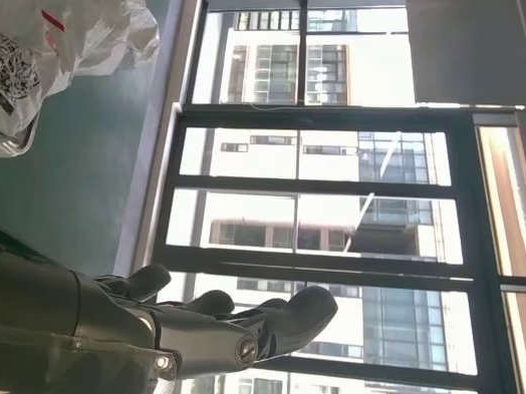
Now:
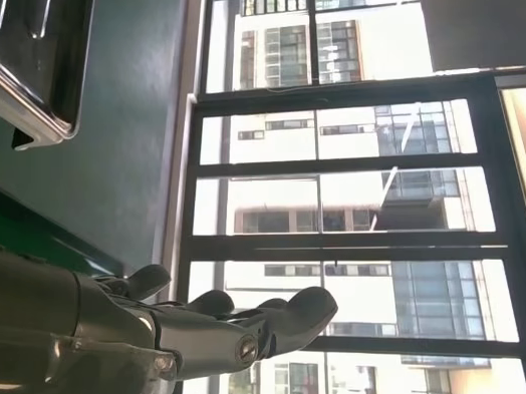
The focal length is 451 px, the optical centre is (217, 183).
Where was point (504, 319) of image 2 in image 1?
[465, 350]
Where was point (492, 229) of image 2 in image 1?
[460, 261]
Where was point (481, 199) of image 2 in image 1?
[452, 230]
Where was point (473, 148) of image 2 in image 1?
[447, 182]
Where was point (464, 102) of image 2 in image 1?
[442, 136]
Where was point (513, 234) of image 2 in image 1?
[479, 268]
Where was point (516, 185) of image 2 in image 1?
[486, 221]
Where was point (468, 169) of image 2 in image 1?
[442, 201]
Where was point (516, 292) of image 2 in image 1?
[478, 325]
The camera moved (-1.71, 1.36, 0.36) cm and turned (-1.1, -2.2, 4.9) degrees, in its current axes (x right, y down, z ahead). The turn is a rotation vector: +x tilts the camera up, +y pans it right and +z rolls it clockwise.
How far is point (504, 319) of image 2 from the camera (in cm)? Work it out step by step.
Same point in image 1: (465, 350)
Lens distortion: small
With the camera's turn undone = (465, 350) rotated by (1.1, 2.2, -4.9) degrees = (500, 321)
Shift in x = 500 - 504 = -4 px, too small to triangulate
Estimated depth ≈ 161.1 cm
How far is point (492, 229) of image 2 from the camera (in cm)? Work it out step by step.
Same point in image 1: (460, 261)
Lens distortion: small
With the camera's turn undone = (460, 261) rotated by (1.1, 2.2, -4.9) degrees = (488, 232)
Shift in x = 488 - 492 = -4 px, too small to triangulate
Estimated depth ≈ 169.4 cm
